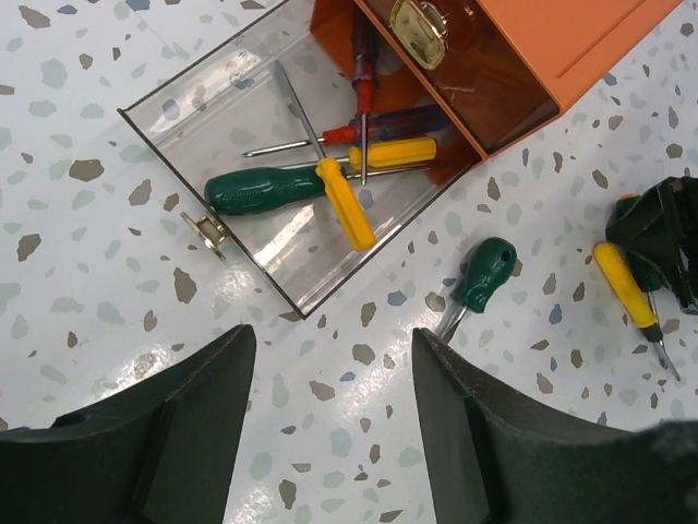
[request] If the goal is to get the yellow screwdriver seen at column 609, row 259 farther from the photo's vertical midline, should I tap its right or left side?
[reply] Left.
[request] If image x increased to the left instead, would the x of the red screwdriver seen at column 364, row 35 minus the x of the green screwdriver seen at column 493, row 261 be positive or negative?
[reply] Positive.
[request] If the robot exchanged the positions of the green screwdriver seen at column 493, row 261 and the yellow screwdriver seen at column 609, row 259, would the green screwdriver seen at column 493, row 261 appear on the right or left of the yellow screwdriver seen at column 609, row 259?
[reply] Right.
